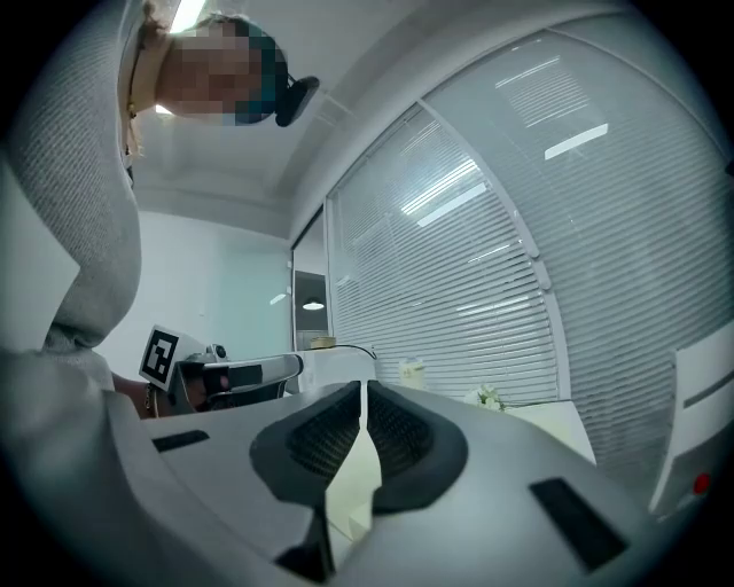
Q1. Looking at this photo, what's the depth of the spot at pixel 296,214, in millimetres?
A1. 2059 millimetres

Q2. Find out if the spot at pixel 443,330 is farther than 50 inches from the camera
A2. no

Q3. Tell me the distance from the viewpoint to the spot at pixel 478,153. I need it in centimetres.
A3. 52.5 centimetres

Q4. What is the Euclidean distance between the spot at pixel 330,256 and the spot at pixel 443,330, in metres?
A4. 0.957 metres

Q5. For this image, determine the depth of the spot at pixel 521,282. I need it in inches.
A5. 16.7 inches

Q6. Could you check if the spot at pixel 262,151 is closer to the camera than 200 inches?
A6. yes

